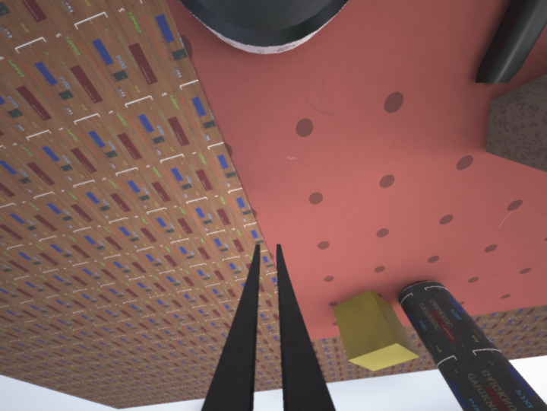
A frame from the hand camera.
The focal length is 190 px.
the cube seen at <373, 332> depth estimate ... 19.9 cm
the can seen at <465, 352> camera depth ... 16.2 cm
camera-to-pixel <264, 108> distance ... 11.4 cm
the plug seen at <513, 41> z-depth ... 9.0 cm
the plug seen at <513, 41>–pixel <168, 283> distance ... 191.4 cm
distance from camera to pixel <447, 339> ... 17.4 cm
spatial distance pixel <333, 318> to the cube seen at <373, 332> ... 7.2 cm
